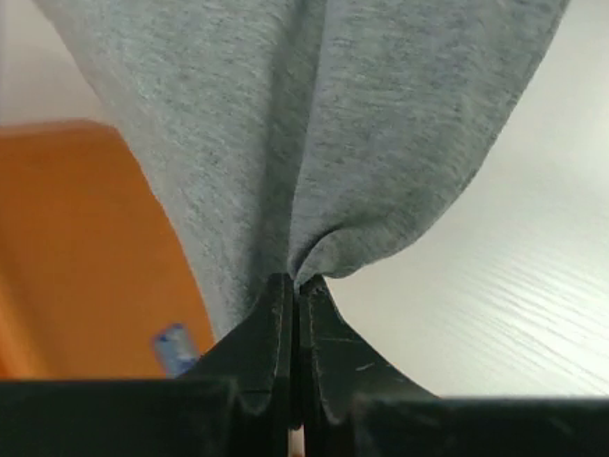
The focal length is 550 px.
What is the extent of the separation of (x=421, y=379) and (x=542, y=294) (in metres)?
0.09

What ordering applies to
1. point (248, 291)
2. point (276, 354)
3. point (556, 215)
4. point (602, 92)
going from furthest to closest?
point (556, 215) → point (602, 92) → point (248, 291) → point (276, 354)

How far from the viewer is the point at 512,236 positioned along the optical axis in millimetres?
286

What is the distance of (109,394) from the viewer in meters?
0.03

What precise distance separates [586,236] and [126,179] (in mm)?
266

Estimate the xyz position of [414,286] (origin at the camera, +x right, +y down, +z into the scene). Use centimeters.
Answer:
(6.4, 3.4, 32.0)

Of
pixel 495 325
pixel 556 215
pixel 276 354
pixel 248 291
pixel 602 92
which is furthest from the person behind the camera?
pixel 495 325

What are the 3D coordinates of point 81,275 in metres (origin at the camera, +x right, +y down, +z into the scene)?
(-0.118, 0.025, 0.286)

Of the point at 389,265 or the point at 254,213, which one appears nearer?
the point at 254,213

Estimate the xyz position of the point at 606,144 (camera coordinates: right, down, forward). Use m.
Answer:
(0.141, -0.039, 0.254)

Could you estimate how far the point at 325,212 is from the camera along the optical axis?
6.27 inches

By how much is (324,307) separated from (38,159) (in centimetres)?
24.1

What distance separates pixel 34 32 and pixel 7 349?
0.26 meters

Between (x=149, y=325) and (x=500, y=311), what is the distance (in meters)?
0.20

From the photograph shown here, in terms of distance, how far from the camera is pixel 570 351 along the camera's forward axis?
0.29 metres

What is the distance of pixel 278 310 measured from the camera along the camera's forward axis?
114 millimetres

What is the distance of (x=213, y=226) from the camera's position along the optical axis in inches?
7.41

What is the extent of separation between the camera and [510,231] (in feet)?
0.94

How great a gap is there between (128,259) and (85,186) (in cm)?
4.9

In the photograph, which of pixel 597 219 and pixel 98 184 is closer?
pixel 597 219

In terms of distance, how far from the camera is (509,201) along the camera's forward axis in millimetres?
281

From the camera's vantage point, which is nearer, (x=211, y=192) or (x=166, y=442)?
(x=166, y=442)

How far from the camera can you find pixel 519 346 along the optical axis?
0.30m
